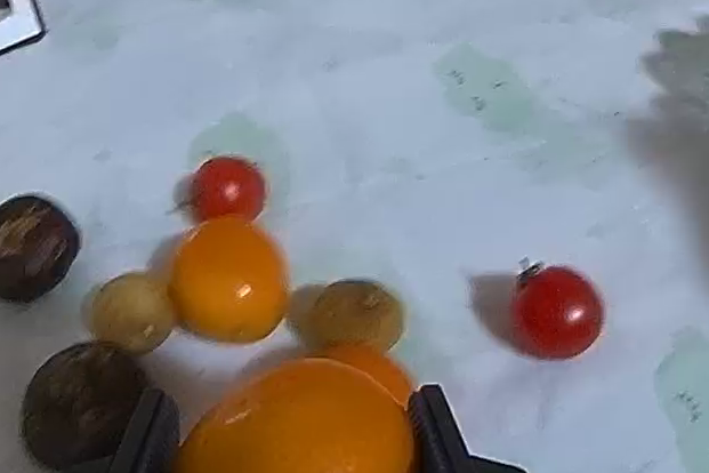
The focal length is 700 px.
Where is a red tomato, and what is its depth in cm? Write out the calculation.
Position in the image: (556, 310)
Edges: (557, 266), (557, 358)
Size in pixels = 358 − 266 = 92 px
Actual size ≈ 2.8 cm
Distance from the camera = focal length × actual size ÷ size in pixels = 700 × 2.8 ÷ 92 = 21.3 cm
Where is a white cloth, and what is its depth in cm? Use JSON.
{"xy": [467, 82], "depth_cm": 31.9}
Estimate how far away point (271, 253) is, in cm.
21.4
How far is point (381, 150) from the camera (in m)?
0.286
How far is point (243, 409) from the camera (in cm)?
10.0
